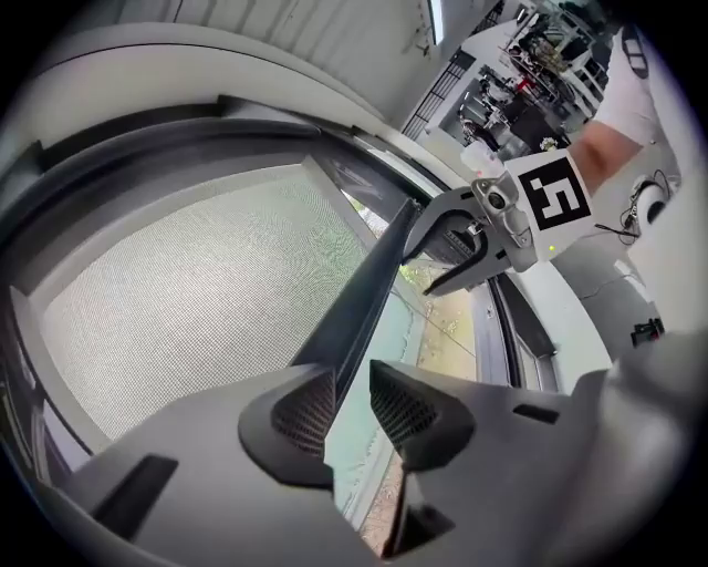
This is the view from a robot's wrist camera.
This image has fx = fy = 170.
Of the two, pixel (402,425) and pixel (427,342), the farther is pixel (427,342).
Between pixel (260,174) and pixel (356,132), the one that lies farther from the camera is pixel (356,132).
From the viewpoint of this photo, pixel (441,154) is 207.4 cm away.
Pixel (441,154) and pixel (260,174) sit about 293.3 cm from each other.
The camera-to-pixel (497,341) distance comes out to 31.7 cm.
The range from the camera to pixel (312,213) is 48.1 cm.
